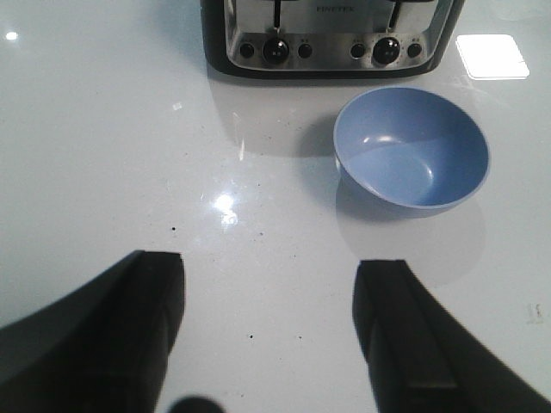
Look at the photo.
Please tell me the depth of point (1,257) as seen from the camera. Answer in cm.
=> 36.0
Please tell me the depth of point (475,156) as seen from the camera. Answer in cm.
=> 37.4
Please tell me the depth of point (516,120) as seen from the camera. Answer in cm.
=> 46.2
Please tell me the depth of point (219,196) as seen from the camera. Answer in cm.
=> 39.9
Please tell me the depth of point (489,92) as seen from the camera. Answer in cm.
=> 48.4
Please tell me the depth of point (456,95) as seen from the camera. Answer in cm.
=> 48.1
